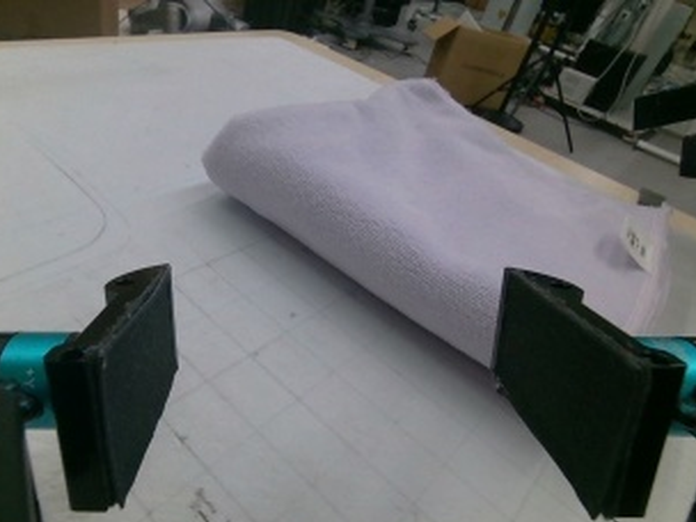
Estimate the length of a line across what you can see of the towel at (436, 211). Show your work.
Physical size ~ 18.1 cm
Endpoints: (252, 113), (646, 323)
Apparent size = sqrt((646 - 252)**2 + (323 - 113)**2) = 446 px
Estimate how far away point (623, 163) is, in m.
2.465
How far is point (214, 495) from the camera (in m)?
0.136
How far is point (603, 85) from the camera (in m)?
2.848
